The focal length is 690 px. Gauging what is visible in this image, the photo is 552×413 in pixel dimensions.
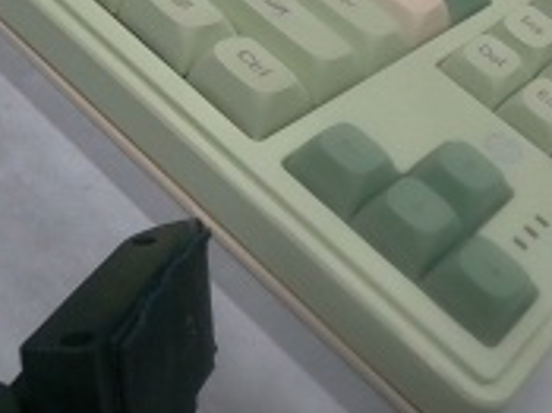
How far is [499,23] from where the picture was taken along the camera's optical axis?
0.183 m

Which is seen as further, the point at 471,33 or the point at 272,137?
the point at 471,33

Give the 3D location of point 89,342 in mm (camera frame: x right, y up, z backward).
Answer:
(-18, -14, -71)

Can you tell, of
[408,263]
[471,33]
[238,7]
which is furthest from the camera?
[471,33]

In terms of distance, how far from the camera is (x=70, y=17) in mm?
164

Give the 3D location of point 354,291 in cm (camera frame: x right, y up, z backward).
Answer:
(1.6, -1.7, -13.3)

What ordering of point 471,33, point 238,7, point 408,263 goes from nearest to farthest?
point 408,263, point 238,7, point 471,33

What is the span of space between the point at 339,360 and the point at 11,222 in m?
0.073

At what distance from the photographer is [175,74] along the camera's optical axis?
0.515 feet

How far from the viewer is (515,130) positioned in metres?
0.166

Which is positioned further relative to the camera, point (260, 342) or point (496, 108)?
point (496, 108)

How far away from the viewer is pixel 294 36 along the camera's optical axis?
0.161m

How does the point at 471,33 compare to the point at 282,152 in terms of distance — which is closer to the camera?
the point at 282,152

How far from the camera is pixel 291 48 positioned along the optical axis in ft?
0.524

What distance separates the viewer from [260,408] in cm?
13.4

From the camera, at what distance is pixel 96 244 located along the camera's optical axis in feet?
0.491

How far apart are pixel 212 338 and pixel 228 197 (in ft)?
0.160

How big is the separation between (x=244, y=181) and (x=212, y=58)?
0.094ft

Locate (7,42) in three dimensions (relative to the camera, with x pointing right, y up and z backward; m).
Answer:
(-0.065, 0.040, -0.181)

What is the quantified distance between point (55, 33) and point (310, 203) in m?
0.072

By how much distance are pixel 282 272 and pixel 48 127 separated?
0.066m

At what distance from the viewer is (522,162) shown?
16.0 centimetres

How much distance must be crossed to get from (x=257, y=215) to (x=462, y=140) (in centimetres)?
5.0
